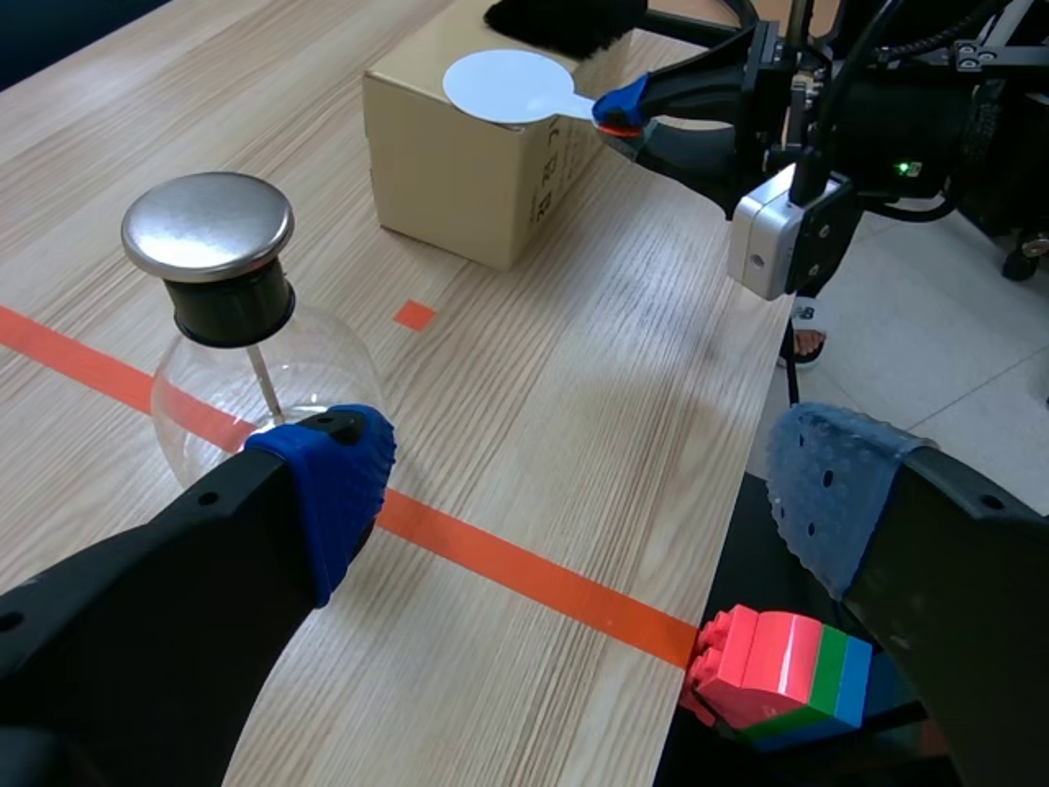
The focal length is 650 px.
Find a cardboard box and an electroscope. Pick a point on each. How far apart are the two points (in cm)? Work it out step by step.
Cardboard box: pixel (469, 171), depth: about 35.5 cm
Electroscope: pixel (248, 351), depth: about 22.0 cm
Gap across the image: about 12.8 cm
Depth gap = 35.5 - 22.0 = 13.5 cm
Total distance = sqrt(gap across the image^2 + depth gap^2) = sqrt(12.8^2 + 13.5^2) = 18.6 cm
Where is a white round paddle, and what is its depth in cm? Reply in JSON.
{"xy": [510, 81], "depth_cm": 34.2}
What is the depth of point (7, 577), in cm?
27.5
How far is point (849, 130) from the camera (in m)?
0.276
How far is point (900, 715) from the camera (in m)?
0.198
